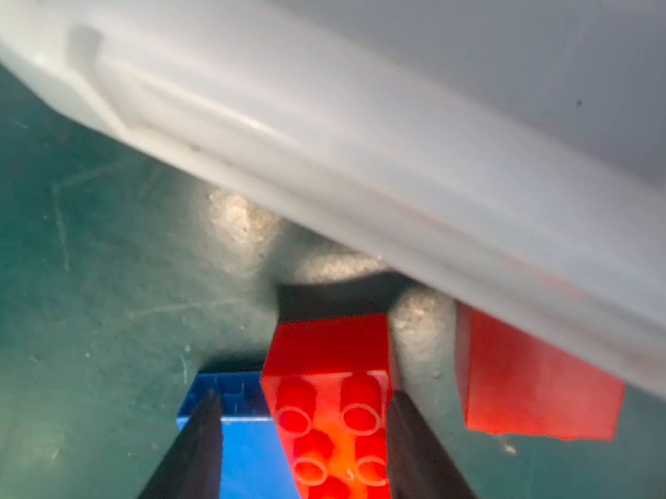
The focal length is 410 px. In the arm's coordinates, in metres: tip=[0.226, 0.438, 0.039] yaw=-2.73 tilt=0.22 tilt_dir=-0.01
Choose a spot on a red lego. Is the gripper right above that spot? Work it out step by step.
Red lego: at (340, 448)
Going straight down, the gripper lands at: (289, 423)
Error right in the image ≈ 0.011 m
Error up in the image ≈ -0.009 m
Image right, in the arm's axes = (cos(yaw), sin(yaw)) = (cos(-2.73), sin(-2.73)) = (-0.916, -0.400)
Image up, in the arm's axes = (-sin(yaw), cos(yaw)) = (0.400, -0.916)
Move = error right × image right + error up × image up = 0.011 × (-0.916, -0.400) + (-0.009) × (0.400, -0.916) = (-0.014, 0.004) m
Goal = tip + move = (0.226, 0.438) + (-0.014, 0.004) = (0.212, 0.442) m
Length of the move = √((-0.014)² + 0.004²) = 0.015 m
Lined up (within 0.02 m)? 0.015 < 0.02, so yes
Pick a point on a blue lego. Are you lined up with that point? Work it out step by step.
Blue lego: at (252, 460)
Going straight down, the gripper lands at: (289, 423)
Error right in the image ≈ -0.012 m
Error up in the image ≈ -0.022 m
Image right, in the arm's axes = (cos(yaw), sin(yaw)) = (cos(-2.73), sin(-2.73)) = (-0.916, -0.400)
Image up, in the arm's axes = (-sin(yaw), cos(yaw)) = (0.400, -0.916)
Move = error right × image right + error up × image up = -0.012 × (-0.916, -0.400) + (-0.022) × (0.400, -0.916) = (0.002, 0.025) m
Goal = tip + move = (0.226, 0.438) + (0.002, 0.025) = (0.228, 0.463) m
Length of the move = √(0.002² + 0.025²) = 0.025 m
Lined up (within 0.02 m)? 0.025 ≥ 0.02, so no
